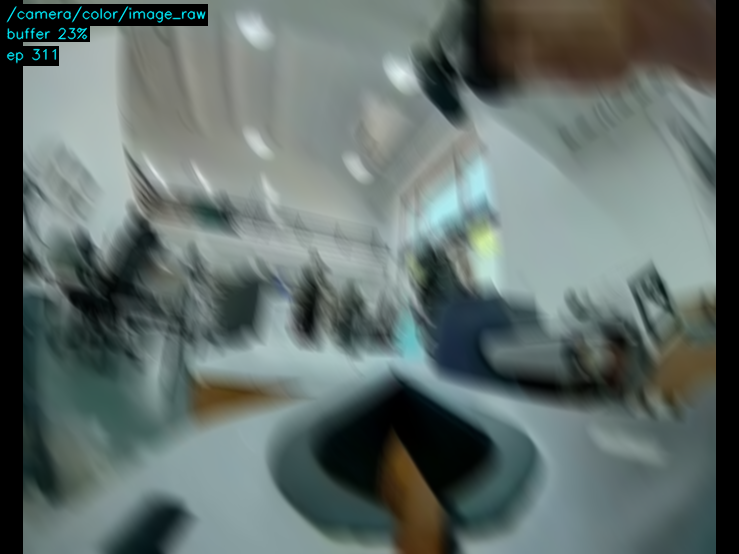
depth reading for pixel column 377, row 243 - 23.3 feet
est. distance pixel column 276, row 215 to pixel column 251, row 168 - 6.6 feet
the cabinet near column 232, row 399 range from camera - 0.8 feet
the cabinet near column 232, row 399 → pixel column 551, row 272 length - 9.2 feet
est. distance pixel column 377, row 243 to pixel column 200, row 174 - 21.1 feet
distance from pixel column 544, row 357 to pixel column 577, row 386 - 0.2 feet
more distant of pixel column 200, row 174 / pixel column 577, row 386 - pixel column 200, row 174
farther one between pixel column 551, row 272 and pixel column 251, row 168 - pixel column 251, row 168
